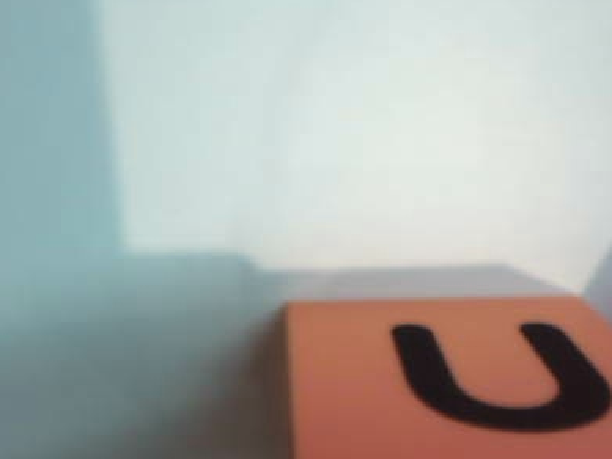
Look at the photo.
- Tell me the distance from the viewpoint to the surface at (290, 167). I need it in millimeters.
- Maybe 119 mm.
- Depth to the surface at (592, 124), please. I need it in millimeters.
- I'd say 118 mm.
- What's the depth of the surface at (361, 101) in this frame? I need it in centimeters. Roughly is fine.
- Around 12 cm.
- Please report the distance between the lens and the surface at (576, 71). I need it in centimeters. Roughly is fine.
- Somewhere near 12 cm.
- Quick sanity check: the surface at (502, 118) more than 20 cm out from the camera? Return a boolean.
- False
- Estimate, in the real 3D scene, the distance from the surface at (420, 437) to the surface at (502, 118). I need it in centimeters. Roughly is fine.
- Around 6 cm, point to point.
